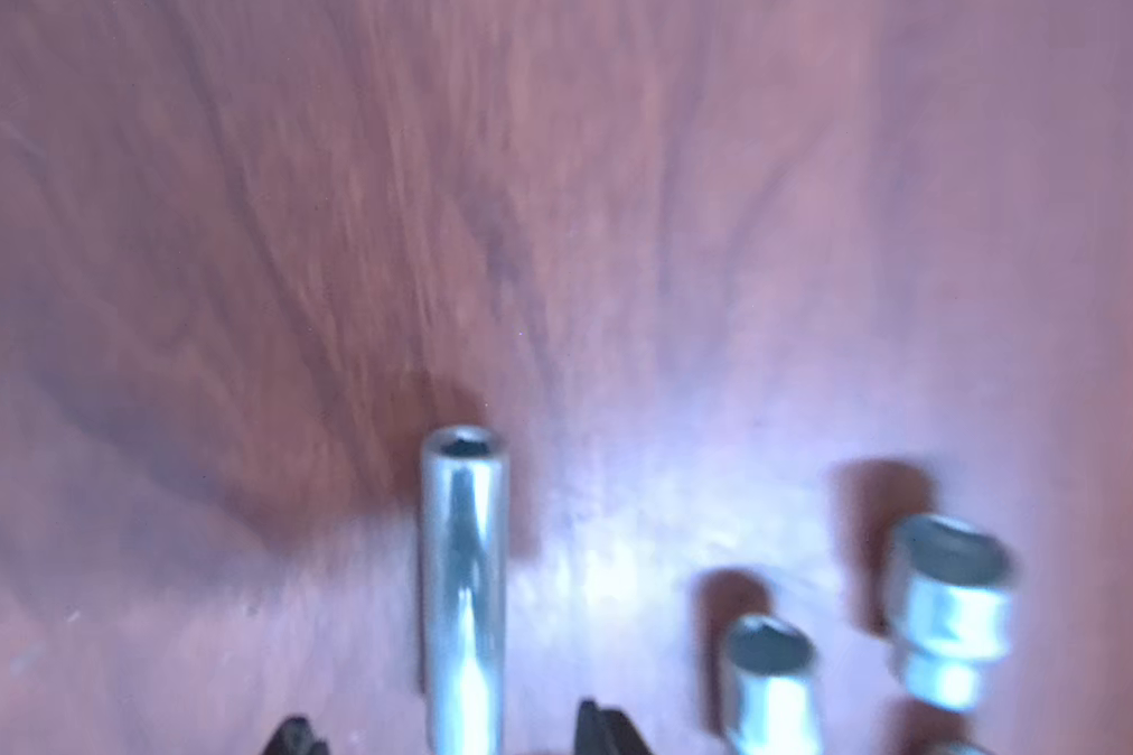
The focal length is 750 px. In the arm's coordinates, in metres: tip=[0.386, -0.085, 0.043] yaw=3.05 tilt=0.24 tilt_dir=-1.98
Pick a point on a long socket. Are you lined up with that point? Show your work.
Long socket: pixel (461, 595)
Going straight down, the gripper lands at: (456, 656)
Gap right in the picture ≈ 0.001 m
Gap up in the picture ≈ 0.009 m
Picture right, in the arm's axes = (cos(yaw), sin(yaw)) = (cos(3.05), sin(3.05)) = (-0.996, 0.091)
Picture up, in the arm's axes = (-sin(yaw), cos(yaw)) = (-0.091, -0.996)
Move = gap right * picture right + gap up * picture up = 0.001 * (-0.996, 0.091) + 0.009 * (-0.091, -0.996) = (-0.002, -0.009) m
New position = tip + move = (0.386, -0.085) + (-0.002, -0.009) = (0.384, -0.094) m
Length of the move = sqrt((-0.002)^2 + (-0.009)^2) = 0.009 m
Lined up (within 0.02 m)? 0.009 < 0.02, so yes
